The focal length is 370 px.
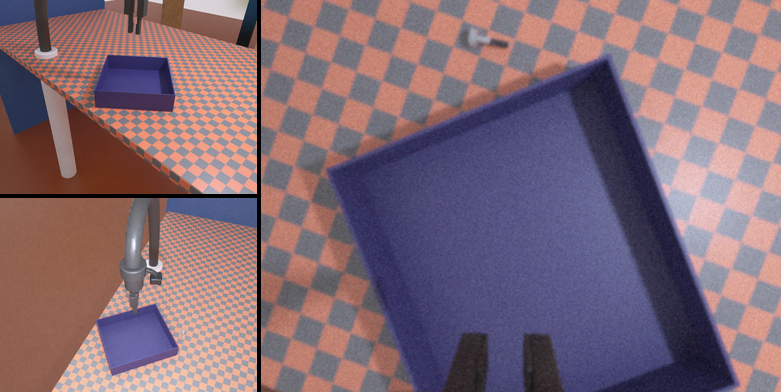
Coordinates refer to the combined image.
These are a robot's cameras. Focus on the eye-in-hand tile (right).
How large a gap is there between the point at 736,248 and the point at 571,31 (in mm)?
226

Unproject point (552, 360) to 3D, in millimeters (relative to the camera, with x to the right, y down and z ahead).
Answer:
(10, 53, 121)

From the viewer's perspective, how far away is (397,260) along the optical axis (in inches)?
12.35

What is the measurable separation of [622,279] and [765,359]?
13.7cm

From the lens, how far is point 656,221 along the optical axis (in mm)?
292

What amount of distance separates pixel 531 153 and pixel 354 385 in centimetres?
24.9

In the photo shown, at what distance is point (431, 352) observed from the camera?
312 millimetres

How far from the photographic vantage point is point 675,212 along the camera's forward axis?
31.3 centimetres

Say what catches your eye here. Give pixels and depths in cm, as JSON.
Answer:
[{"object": "bin", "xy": [535, 256], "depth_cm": 31.2}, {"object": "bolt", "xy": [484, 40], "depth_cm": 30.3}]

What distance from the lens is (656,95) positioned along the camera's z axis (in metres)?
0.31

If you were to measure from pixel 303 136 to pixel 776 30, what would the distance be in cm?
40.3

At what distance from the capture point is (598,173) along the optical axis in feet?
1.02

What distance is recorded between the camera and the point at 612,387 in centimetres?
31.1

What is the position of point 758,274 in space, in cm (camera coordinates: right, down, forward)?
(19.7, 6.5, 31.3)

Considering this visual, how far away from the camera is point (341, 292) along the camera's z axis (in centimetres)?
31.8
